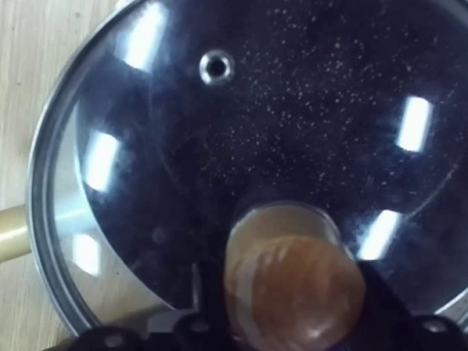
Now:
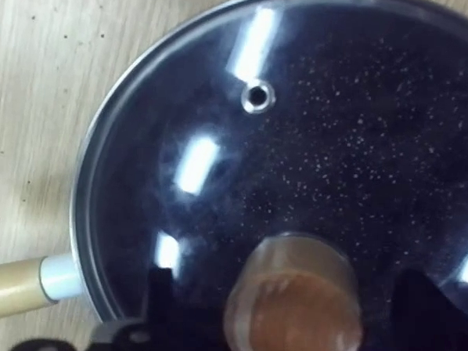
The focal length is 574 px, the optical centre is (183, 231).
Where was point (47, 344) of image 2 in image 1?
on the gripper
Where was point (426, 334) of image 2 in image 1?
on the gripper
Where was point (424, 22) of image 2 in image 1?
moved
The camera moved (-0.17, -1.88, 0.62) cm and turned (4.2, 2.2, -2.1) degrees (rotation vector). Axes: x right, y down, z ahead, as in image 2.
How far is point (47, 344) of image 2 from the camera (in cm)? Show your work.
In image 1: it moves with the camera, so can't triangulate
Estimated depth ≈ 11.6 cm
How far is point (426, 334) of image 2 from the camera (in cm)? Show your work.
In image 1: it moves with the camera, so can't triangulate
Estimated depth ≈ 14.5 cm
